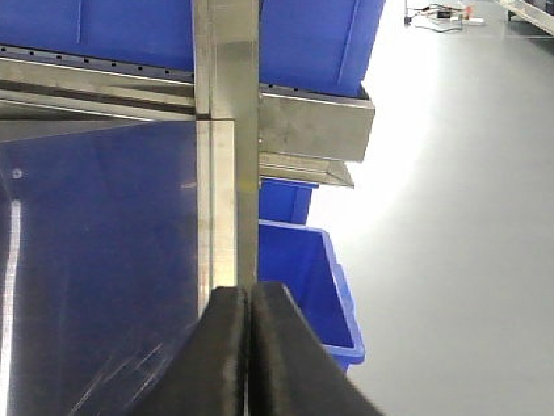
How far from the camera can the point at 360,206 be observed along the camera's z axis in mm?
2144

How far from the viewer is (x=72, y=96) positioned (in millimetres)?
663

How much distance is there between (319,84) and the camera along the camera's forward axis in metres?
0.749

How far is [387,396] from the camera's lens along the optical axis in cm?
140.3

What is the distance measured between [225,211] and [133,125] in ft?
0.640

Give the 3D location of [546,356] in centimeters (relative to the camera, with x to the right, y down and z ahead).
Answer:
(60.9, 33.4, 153.3)

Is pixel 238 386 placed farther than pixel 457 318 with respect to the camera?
No

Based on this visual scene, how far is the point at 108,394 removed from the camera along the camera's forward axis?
1.026ft

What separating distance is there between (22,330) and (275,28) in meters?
0.471

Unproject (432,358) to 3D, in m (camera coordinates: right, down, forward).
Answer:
(0.350, 0.340, 1.514)

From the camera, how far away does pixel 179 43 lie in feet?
2.313

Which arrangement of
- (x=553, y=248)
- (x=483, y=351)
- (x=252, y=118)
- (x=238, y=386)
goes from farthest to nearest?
(x=553, y=248) → (x=483, y=351) → (x=252, y=118) → (x=238, y=386)

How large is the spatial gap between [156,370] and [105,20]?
0.476 m

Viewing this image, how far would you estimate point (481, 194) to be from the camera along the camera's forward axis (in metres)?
2.239

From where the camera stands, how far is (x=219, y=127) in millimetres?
631

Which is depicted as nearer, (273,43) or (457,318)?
(273,43)

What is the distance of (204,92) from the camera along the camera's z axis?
64.1 centimetres

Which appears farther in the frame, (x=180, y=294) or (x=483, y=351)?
(x=483, y=351)

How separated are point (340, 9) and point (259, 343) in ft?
2.164

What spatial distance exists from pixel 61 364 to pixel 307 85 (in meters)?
0.496

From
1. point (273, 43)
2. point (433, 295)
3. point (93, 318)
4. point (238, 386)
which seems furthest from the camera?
point (433, 295)

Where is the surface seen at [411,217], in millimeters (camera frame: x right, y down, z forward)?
(427, 28, 2093)

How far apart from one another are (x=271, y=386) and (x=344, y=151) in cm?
65.6
